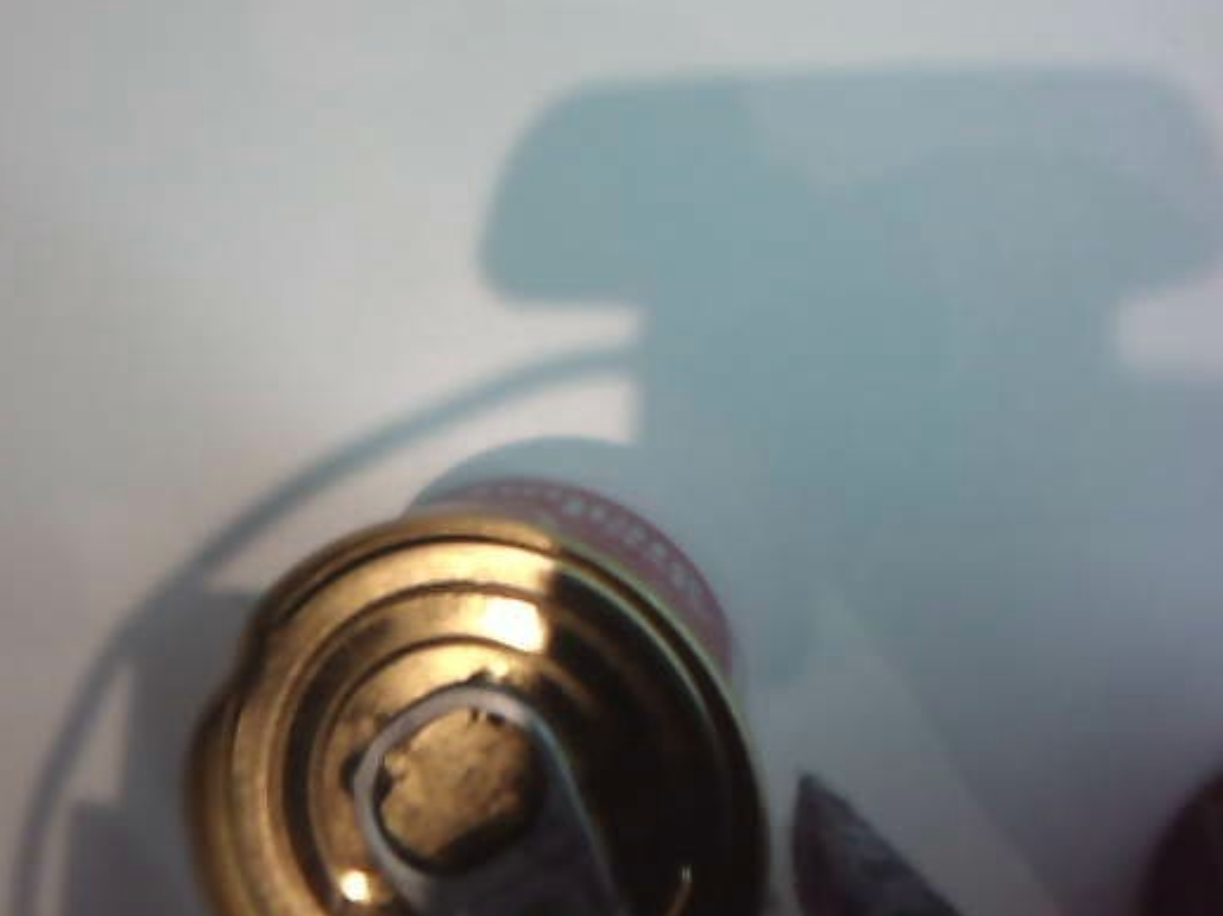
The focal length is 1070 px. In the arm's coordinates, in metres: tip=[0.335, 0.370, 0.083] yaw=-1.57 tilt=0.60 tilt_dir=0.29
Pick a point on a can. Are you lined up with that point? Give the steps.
Can: pixel (475, 733)
Where the gripper would land if it went straight down: (385, 781)
Offset right in the picture ≈ 0.008 m
Offset up in the picture ≈ 0.005 m
Picture right, in the arm's axes = (cos(yaw), sin(yaw)) = (cos(-1.57), sin(-1.57)) = (0.001, -1.000)
Picture up, in the arm's axes = (-sin(yaw), cos(yaw)) = (1.000, 0.001)
Move = offset right × picture right + offset up × picture up = 0.008 × (0.001, -1.000) + 0.005 × (1.000, 0.001) = (0.005, -0.008) m
Target = tip + move = (0.335, 0.370) + (0.005, -0.008) = (0.340, 0.362) m
Length of the move = √(0.005² + (-0.008)²) = 0.009 m
Lined up (within 0.02 m)? 0.009 < 0.02, so yes
